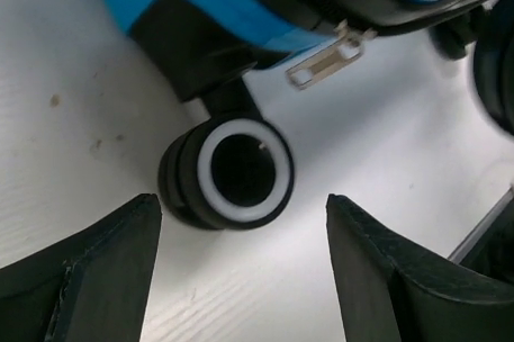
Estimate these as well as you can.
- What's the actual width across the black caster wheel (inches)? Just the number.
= 2.7
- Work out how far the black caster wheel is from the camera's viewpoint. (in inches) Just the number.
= 8.4
